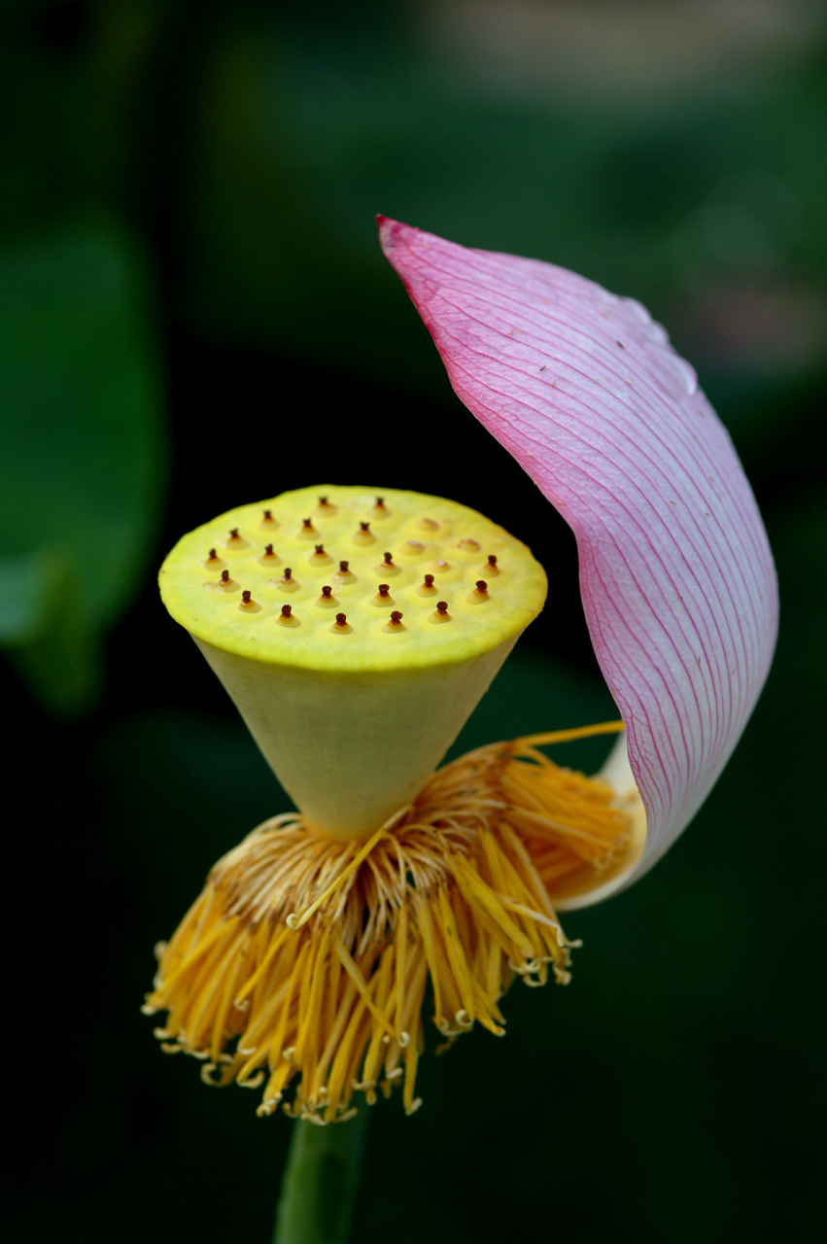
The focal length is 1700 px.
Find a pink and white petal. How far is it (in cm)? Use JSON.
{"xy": [618, 497], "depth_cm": 15.4}
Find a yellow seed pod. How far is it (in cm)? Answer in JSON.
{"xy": [354, 635], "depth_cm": 16.2}
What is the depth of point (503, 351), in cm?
15.9
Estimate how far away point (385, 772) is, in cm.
17.4
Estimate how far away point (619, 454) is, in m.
0.156
